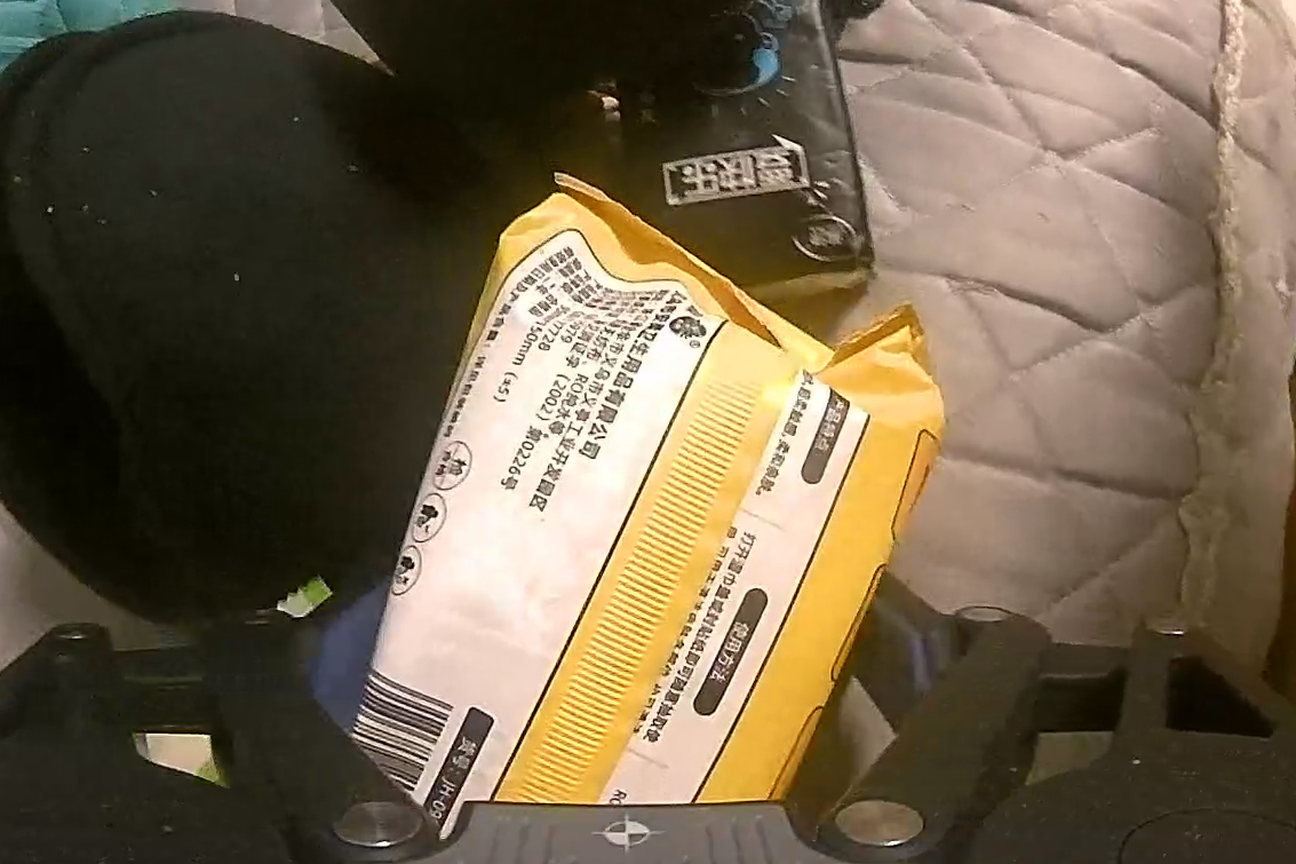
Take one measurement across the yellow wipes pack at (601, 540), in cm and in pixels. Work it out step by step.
Physical size ≈ 6.7 cm
Endpoints: (425, 473), (852, 637)
Size in the image = √((852 − 425)² + (637 − 473)²) = 457 px
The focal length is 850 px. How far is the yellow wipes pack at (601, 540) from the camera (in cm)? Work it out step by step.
Depth = focal length × physical size ÷ size in the image = 850 × 6.7 ÷ 457 = 12.5 cm
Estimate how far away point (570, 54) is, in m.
0.16
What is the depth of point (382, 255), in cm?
16.4
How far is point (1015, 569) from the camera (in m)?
0.15
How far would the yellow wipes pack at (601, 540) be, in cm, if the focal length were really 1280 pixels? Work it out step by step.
Depth = focal length × physical size ÷ size in the image = 1280 × 6.7 ÷ 457 = 18.8 cm
